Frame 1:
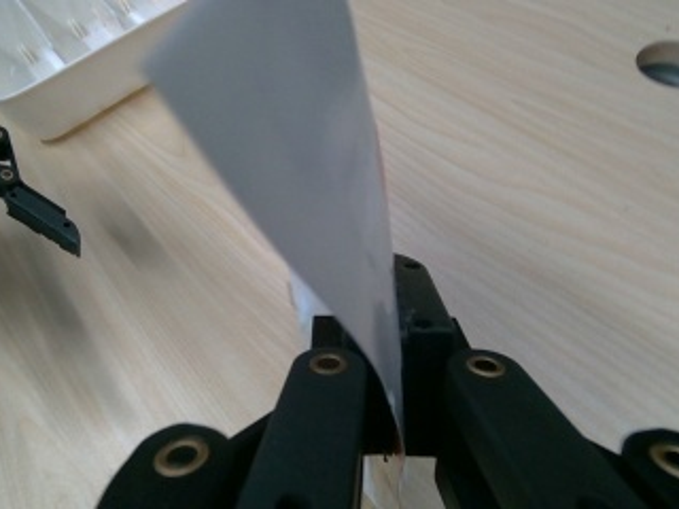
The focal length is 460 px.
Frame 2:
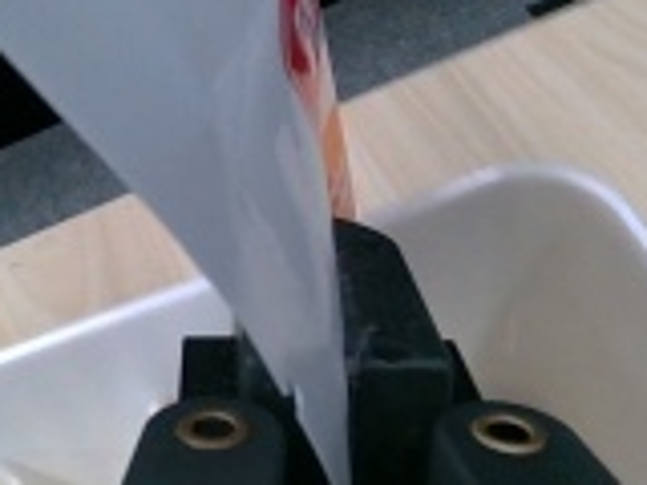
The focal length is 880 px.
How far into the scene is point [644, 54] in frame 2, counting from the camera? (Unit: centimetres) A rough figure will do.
Point [644, 54] in frame 2 sits about 37 centimetres away.
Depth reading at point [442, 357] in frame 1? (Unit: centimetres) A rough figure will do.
Estimated at 8 centimetres.
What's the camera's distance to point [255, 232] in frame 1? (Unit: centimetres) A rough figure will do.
Around 29 centimetres.
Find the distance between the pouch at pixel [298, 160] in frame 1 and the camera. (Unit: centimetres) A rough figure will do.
The pouch at pixel [298, 160] in frame 1 sits about 6 centimetres away.
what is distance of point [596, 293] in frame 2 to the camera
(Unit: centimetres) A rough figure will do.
Around 23 centimetres.
